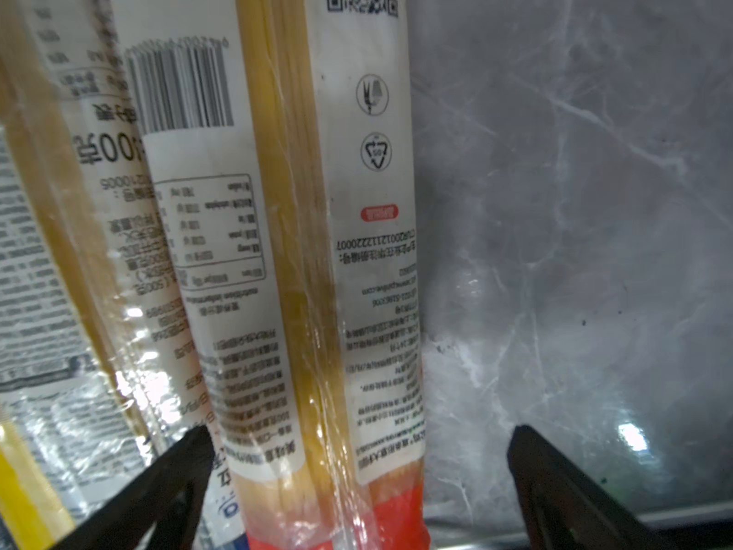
Looking at the spot at pixel 470,472 and the red-ended bag located at 328,285, what sits nearer the lens is the red-ended bag located at 328,285.
The camera sees the spot at pixel 512,176 at a depth of 4.6 inches.
The camera sees the spot at pixel 513,470 at a depth of 3.7 inches.
The 3D distance between the spot at pixel 330,228 and the red-ended bag located at 328,285 comes to 0.6 inches.
Seen from the camera, the spot at pixel 41,94 lies at a depth of 3.0 inches.
Straight-line distance, the spot at pixel 470,472 to the spot at pixel 101,412: 6.2 inches.
A string stretched from the spot at pixel 708,31 to the spot at pixel 512,176 would measure 2.9 inches.
Measured from the camera, the spot at pixel 101,412 is 3.9 inches away.
